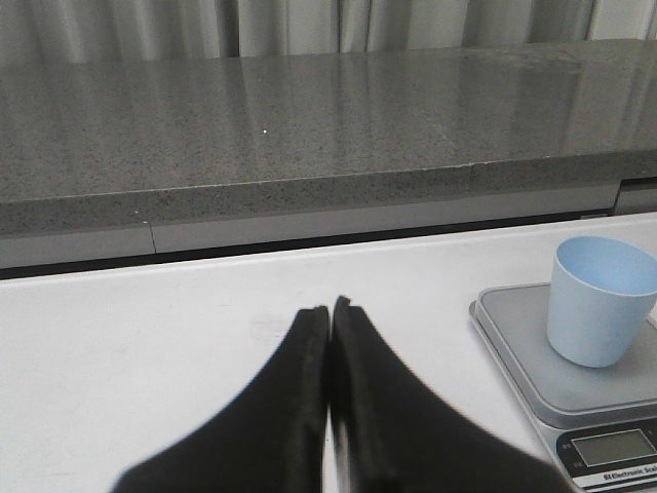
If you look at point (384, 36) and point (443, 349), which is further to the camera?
point (384, 36)

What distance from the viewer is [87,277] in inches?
22.35

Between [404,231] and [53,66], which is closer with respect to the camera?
[404,231]

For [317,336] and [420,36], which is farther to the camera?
[420,36]

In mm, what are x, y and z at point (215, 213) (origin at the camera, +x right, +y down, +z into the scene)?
(-129, -12, 570)

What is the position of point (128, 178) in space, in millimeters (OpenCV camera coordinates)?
(-226, -51, 569)

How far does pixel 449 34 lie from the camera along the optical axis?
1157 millimetres

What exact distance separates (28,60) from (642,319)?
1.155 metres

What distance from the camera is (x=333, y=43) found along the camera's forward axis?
3.609 feet

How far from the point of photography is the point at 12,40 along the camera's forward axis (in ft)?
3.323

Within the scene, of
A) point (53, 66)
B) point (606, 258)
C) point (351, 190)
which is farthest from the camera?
point (53, 66)

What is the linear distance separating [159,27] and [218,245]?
65.4 centimetres

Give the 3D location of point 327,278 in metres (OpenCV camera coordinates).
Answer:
(-0.002, 0.062, 0.564)

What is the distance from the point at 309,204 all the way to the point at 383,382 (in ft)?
1.660

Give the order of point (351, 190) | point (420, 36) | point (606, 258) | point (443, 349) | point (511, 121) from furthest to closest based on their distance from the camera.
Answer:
point (420, 36) → point (511, 121) → point (351, 190) → point (443, 349) → point (606, 258)

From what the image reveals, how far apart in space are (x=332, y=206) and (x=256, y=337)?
185 mm

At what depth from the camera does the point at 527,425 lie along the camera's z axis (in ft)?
1.299

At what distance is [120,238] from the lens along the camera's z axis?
0.574 m

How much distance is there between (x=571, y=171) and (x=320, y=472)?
633mm

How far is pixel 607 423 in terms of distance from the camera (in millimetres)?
375

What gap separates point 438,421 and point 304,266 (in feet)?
1.696

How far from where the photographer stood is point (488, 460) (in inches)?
2.43

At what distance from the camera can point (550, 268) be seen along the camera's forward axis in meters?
0.577
